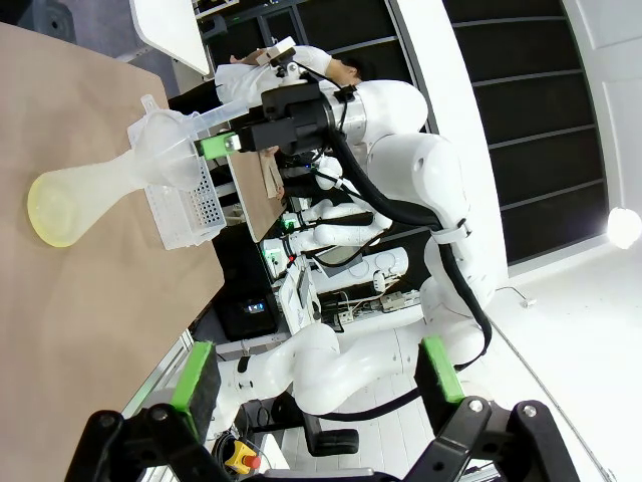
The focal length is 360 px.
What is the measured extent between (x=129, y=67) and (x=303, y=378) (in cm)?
79.0

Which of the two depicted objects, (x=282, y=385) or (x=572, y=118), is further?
(x=572, y=118)

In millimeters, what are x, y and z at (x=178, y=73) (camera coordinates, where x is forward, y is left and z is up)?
(3296, 1481, 1804)

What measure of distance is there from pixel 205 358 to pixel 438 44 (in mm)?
5041

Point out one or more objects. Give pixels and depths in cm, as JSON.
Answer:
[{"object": "distant flask", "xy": [91, 192], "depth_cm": 35.9}]

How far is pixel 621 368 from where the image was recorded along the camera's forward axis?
241.4 centimetres

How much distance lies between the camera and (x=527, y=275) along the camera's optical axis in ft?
15.09

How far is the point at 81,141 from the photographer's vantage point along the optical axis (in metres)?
0.49

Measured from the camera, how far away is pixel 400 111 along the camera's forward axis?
1.566 feet

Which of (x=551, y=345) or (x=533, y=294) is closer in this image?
(x=551, y=345)

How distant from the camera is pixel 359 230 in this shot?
1.96m

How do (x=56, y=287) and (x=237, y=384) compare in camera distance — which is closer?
(x=56, y=287)

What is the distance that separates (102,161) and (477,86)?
4898 millimetres

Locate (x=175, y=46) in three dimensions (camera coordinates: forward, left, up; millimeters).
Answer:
(1006, 478, 660)

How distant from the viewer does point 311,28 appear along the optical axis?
449.3 cm

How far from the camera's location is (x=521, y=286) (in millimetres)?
4439

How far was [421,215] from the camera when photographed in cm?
44.3

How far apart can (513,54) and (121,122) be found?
5.22 meters
